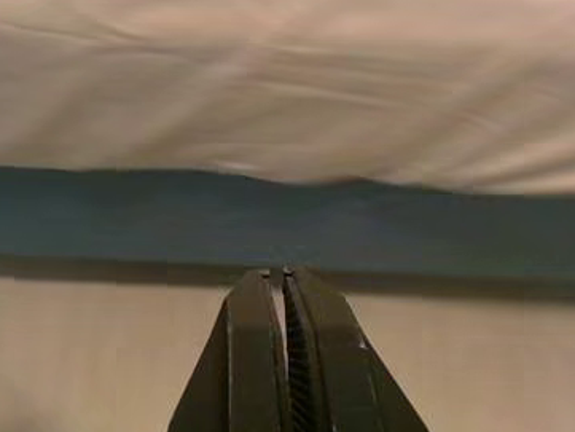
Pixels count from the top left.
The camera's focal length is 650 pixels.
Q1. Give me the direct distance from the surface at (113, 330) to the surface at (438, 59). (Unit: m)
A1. 0.540 meters

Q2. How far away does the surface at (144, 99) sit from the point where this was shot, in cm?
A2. 50.8 centimeters

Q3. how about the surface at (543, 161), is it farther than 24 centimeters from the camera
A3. yes

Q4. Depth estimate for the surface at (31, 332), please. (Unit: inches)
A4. 31.8 inches

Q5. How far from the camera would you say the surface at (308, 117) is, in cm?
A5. 51.3 centimeters

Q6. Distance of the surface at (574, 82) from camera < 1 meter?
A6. yes

